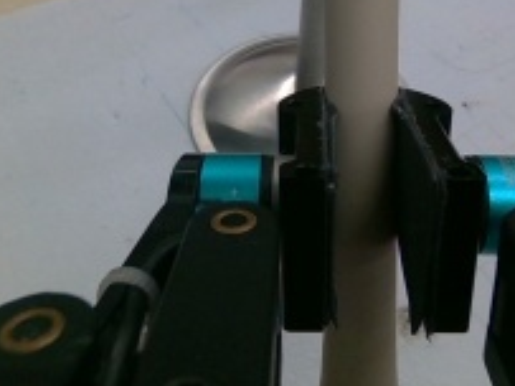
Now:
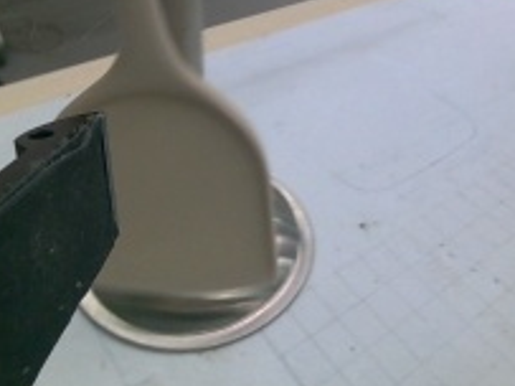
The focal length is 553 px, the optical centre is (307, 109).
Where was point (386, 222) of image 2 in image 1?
[488, 102]
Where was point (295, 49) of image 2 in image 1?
out of view
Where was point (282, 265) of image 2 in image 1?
hidden
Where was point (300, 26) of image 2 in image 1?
out of view
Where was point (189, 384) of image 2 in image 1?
hidden
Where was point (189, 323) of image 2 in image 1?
hidden
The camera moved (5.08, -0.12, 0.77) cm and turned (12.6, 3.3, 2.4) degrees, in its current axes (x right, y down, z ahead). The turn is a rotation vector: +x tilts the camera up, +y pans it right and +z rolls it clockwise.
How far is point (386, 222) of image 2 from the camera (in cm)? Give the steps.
In image 1: (488, 102)
Lens distortion: small
Corrected for the turn = (488, 102) rotated by (-12.6, -3.3, -2.4) degrees = (459, 217)
Shift in x = 459 - 386 = 73 px
Pixels from centre = 459 - 307 = 152 px
Depth = (focal length * move right - pixels from centre * move ahead) / shift = (553 * 5.08 - 152 * 0.77) / 73 = (2809.24 - 117.04) / 73 = 2692.2 / 73 = 36.9 cm
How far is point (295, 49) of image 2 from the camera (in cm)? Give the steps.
In image 1: out of view, so can't triangulate
Depth ~ 54.5 cm
